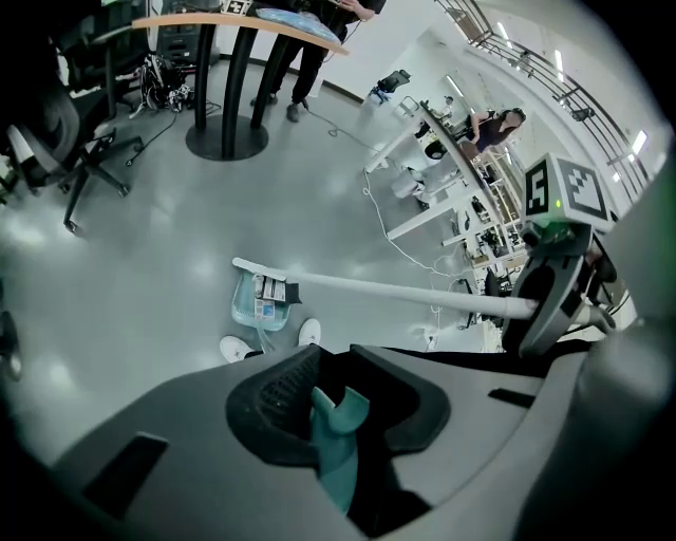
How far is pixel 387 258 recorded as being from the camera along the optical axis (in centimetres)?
120.5

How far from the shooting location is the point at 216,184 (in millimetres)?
687

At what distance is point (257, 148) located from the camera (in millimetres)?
862

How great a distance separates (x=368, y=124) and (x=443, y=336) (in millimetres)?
3007

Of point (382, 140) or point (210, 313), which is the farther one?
point (382, 140)

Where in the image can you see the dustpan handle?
[338,466]

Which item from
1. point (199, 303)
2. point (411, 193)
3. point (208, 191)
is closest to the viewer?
point (199, 303)

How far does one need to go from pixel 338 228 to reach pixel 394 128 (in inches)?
124.14

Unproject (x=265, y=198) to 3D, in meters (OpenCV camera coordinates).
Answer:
(-0.419, -0.411, 0.825)

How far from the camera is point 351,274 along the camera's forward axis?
3.243 feet

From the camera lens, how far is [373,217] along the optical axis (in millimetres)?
1259

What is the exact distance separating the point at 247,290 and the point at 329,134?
162.1cm

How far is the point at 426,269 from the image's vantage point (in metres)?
1.48

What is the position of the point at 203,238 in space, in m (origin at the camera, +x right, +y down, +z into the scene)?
(-0.637, -0.147, 0.611)

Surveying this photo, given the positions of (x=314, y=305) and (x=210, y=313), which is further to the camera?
(x=314, y=305)

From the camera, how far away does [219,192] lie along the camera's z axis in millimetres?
690

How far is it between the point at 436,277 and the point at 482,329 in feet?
5.97

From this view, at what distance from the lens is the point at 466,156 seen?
0.71 m
